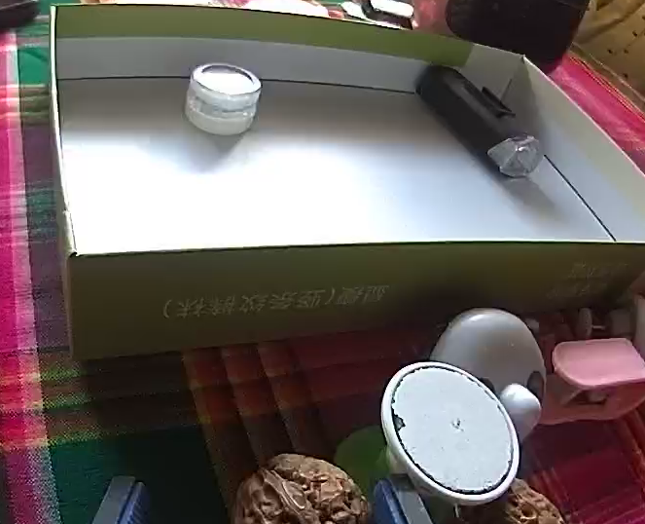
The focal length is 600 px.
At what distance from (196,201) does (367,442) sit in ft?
0.327

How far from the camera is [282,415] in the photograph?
14.7cm

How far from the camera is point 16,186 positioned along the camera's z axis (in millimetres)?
177

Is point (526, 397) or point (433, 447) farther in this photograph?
point (526, 397)

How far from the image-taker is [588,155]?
0.899 ft

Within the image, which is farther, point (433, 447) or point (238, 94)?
point (238, 94)

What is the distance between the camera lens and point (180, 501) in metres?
0.123

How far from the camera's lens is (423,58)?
0.287m

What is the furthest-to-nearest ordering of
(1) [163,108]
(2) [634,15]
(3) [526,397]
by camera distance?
1. (2) [634,15]
2. (1) [163,108]
3. (3) [526,397]

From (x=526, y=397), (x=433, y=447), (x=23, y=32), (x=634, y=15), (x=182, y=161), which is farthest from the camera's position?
(x=634, y=15)

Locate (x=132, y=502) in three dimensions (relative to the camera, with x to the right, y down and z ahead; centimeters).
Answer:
(-3.5, 4.4, 10.1)

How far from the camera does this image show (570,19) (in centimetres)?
35.4

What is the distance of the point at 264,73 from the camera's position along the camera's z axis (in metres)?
0.261

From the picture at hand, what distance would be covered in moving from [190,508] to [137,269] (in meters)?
0.054

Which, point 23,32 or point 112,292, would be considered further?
point 23,32

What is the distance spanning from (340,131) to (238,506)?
0.174 meters

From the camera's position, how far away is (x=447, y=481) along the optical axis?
4.32 inches

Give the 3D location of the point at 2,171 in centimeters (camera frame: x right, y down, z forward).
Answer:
(-10.7, -3.3, 18.1)

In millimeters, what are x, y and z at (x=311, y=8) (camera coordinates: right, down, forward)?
(-4, -165, 365)

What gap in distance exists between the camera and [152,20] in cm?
22.3

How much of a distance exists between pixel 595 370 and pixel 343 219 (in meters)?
0.098

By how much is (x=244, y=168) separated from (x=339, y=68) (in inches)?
3.63
